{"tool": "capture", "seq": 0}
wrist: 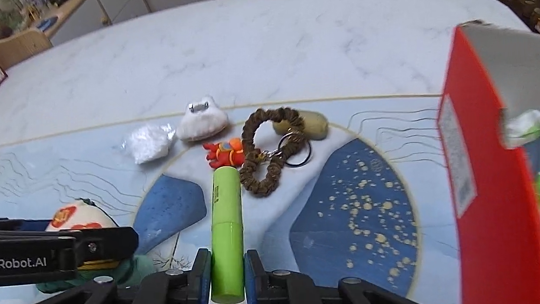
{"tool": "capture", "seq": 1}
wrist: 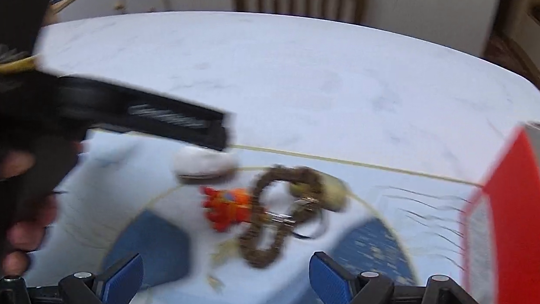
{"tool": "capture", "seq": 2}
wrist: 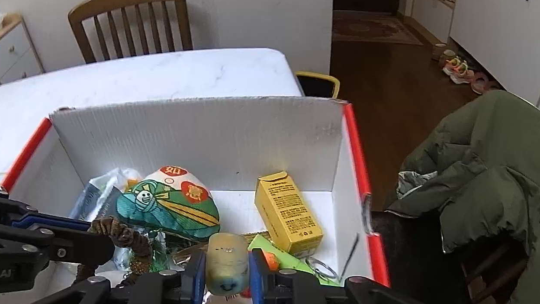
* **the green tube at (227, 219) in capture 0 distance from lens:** 0.15 meters.
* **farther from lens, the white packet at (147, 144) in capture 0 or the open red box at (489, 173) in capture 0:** The white packet.
